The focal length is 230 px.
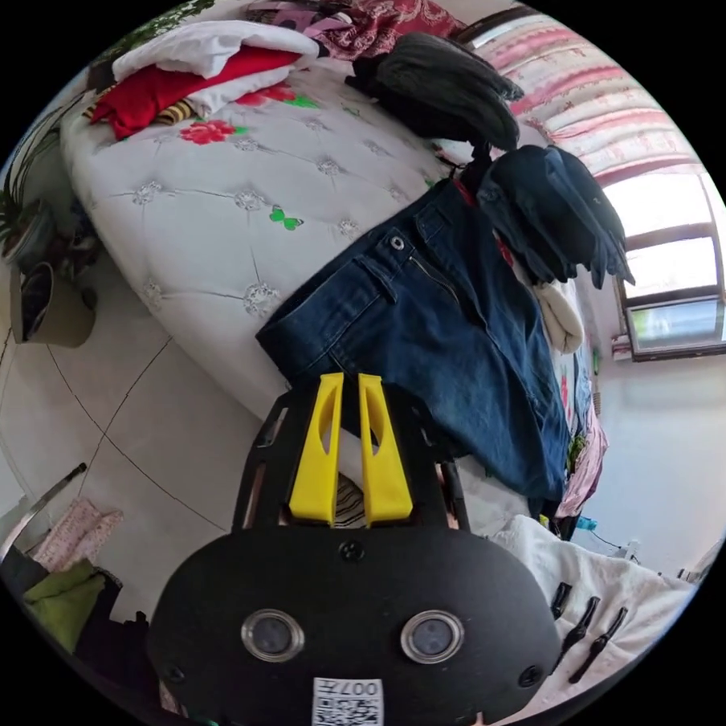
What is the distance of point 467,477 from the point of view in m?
0.305

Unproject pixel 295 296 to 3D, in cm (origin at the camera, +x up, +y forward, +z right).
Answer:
(6.5, 20.9, -6.5)

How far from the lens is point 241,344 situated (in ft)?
0.611

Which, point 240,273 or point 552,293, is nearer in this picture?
point 240,273

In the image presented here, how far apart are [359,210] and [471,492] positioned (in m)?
0.458

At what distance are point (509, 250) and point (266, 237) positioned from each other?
64.6 centimetres

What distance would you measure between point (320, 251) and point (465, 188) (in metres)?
0.523

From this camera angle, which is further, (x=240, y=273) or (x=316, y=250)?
(x=316, y=250)

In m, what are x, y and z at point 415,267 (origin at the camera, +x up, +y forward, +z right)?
(0.133, 0.295, 0.073)

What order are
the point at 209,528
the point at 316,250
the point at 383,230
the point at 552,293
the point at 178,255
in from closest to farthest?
1. the point at 178,255
2. the point at 316,250
3. the point at 383,230
4. the point at 552,293
5. the point at 209,528

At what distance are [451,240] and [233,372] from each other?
0.392 metres

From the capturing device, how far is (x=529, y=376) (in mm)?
435

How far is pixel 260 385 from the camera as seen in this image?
0.663ft

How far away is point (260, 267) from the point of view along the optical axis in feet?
0.639

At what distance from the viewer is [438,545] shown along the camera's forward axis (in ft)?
0.145

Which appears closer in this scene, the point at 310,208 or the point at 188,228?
the point at 188,228

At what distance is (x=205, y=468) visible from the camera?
0.792 metres

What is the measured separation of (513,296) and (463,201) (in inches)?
9.12

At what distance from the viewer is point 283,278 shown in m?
0.206

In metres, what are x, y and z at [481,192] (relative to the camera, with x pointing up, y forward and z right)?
(0.416, 0.415, 0.288)

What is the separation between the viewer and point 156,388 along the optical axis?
2.413 ft

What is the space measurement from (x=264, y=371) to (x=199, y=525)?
3.650 ft

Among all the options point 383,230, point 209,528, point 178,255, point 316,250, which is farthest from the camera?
point 209,528
